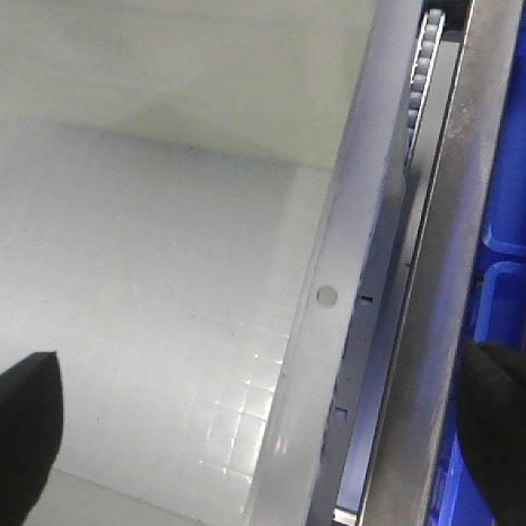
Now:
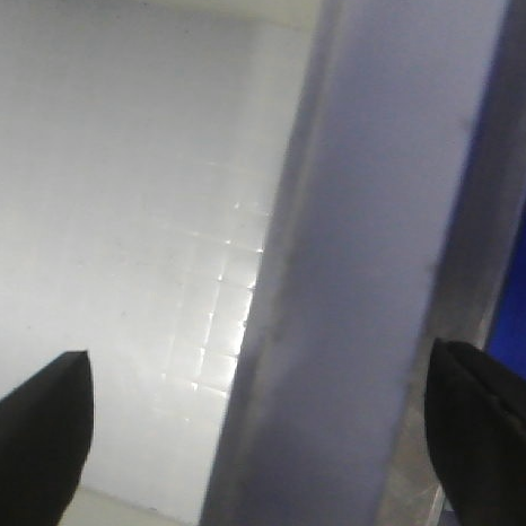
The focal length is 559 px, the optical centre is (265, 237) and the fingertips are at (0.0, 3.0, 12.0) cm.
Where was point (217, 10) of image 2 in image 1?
[269, 158]
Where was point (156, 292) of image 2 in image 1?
[214, 341]
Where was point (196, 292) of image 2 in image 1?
[246, 340]
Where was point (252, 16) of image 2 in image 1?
[292, 161]
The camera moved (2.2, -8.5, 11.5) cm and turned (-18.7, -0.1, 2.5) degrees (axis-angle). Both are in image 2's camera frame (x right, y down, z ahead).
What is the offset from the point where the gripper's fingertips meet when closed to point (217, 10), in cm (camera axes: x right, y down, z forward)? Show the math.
Same point in image 1: (269, 158)
Lens distortion: small
With the camera's turn undone = (269, 158) rotated by (18.7, 0.1, -2.5) degrees = (262, -45)
Disparity in y = -45 − 10 = -55 px
Pixels from centre = -45 − 237 = -282 px
Depth = (focal length × move down − pixels from centre × move ahead) ÷ disparity = (559 × (-8.5) − (-282) × 11.5) ÷ (-55) = (-4751.5 − (-3243)) ÷ (-55) = -1508.5 ÷ (-55) = 27.4 cm
Right of the camera = (x − centre x) × depth ÷ focal length = (217 − 265) × 27.4 ÷ 559 = -2.4 cm
Down from the camera = (y − centre y) × depth ÷ focal length = (10 − 237) × 27.4 ÷ 559 = -11.1 cm
From the fingertips = (right, down, depth) − fingertips = (-2.4, -11.1, 27.4) − (0.0, 3.0, 12.0) = (-2.4, -14.1, 15.4) cm
Would closing now pinch that exact spot? no
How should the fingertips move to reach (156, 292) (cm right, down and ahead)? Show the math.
Same point in image 1: (214, 341)
Lens distortion: small
With the camera's turn undone = (214, 341) rotated by (18.7, 0.1, -2.5) degrees = (216, 159)
Disparity in y = 159 − 292 = -133 px
Pixels from centre = 159 − 237 = -78 px
Depth = (focal length × move down − pixels from centre × move ahead) ÷ disparity = (559 × (-8.5) − (-78) × 11.5) ÷ (-133) = (-4751.5 − (-897)) ÷ (-133) = -3854.5 ÷ (-133) = 29.0 cm
Right of the camera = (x − centre x) × depth ÷ focal length = (156 − 265) × 29.0 ÷ 559 = -5.7 cm
Down from the camera = (y − centre y) × depth ÷ focal length = (292 − 237) × 29.0 ÷ 559 = 2.9 cm
From the fingertips = (right, down, depth) − fingertips = (-5.7, 2.9, 29.0) − (0.0, 3.0, 12.0) = (-5.7, -0.1, 17.0) cm
Would closing now pinch that exact spot? no
